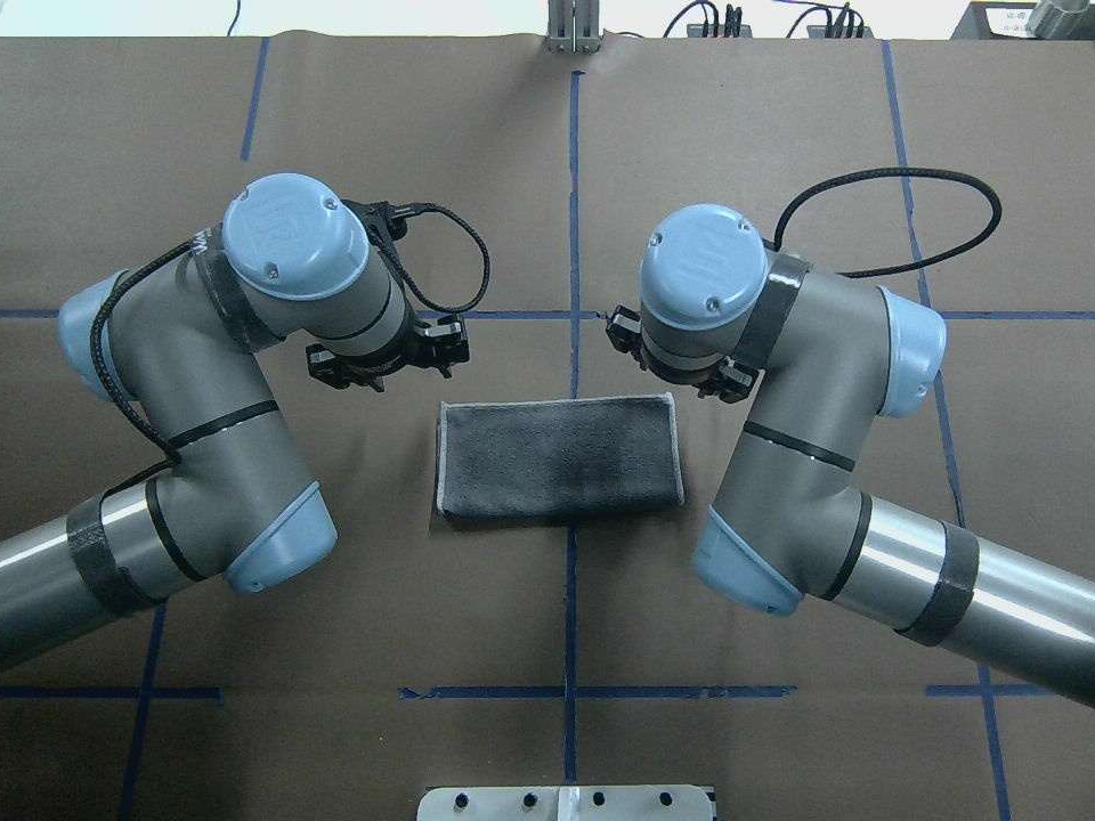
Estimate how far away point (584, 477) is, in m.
0.819
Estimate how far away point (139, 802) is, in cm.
71.7
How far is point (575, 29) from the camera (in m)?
0.992
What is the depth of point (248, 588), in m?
0.510
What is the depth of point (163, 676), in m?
0.759
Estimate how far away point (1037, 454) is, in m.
0.846
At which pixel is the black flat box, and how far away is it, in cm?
(980, 21), 111.3 cm
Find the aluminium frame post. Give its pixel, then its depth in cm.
(573, 25), 99.0 cm
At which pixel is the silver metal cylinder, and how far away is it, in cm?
(1051, 19), 108.2 cm
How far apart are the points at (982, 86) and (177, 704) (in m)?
1.156
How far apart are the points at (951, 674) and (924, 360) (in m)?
0.422
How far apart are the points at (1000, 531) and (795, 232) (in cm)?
39.8
